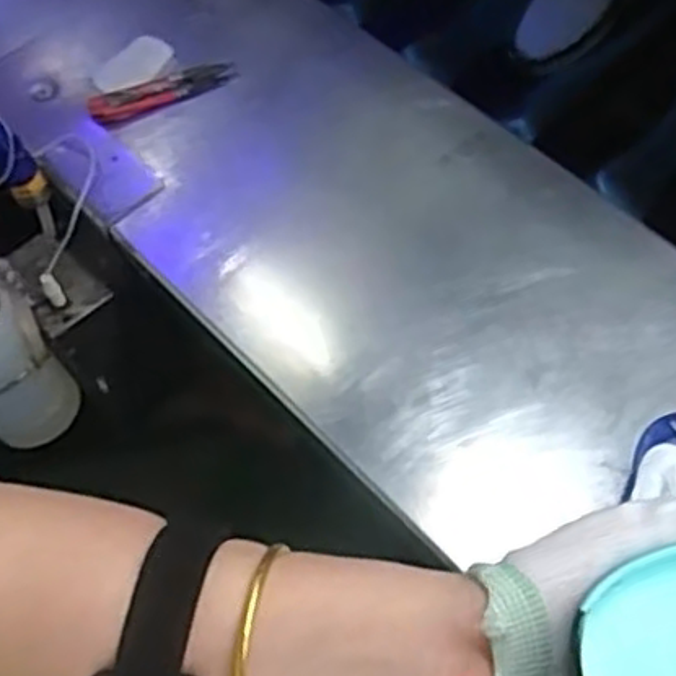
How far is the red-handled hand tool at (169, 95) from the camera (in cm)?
67.7
